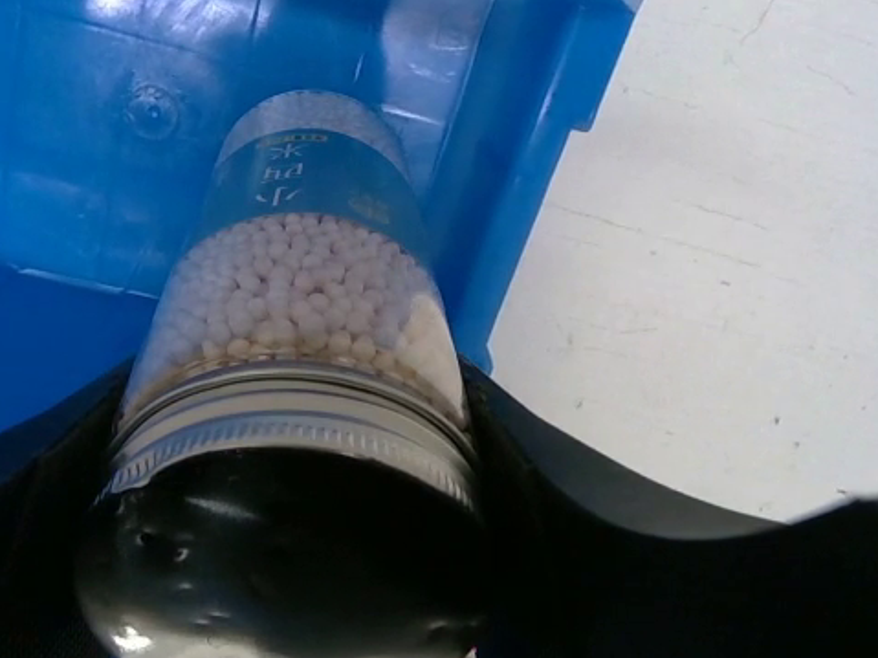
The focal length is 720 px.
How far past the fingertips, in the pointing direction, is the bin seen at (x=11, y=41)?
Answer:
Estimated 0.111 metres.
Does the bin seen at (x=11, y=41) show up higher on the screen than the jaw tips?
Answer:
Yes.
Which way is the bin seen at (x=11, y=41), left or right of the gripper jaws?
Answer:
Looks like left.
